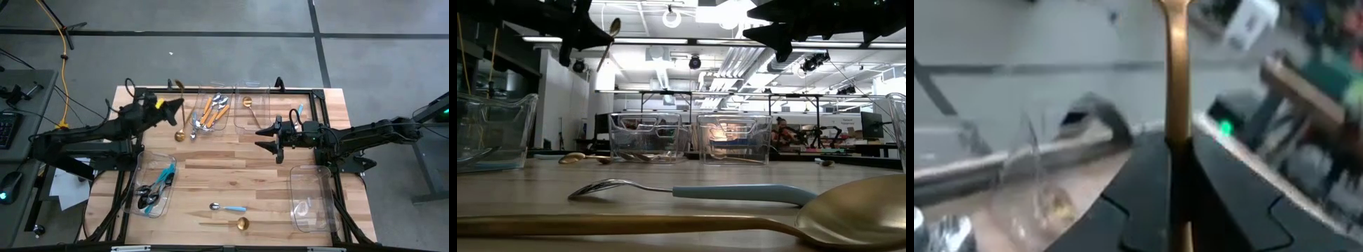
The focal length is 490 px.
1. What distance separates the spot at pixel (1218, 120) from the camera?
224.6 cm.
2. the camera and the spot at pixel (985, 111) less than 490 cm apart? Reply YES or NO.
YES.
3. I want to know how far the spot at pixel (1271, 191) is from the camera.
7.8 cm.
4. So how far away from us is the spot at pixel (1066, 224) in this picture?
51.0 cm.
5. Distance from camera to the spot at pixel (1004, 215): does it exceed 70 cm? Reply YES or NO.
NO.
